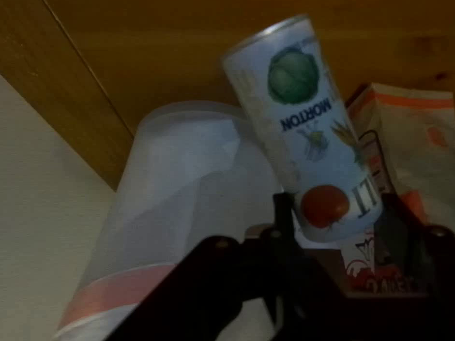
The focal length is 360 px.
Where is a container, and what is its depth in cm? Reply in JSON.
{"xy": [276, 68], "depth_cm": 12.7}
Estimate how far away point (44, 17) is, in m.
0.270
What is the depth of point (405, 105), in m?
0.323
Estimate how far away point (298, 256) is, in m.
0.104
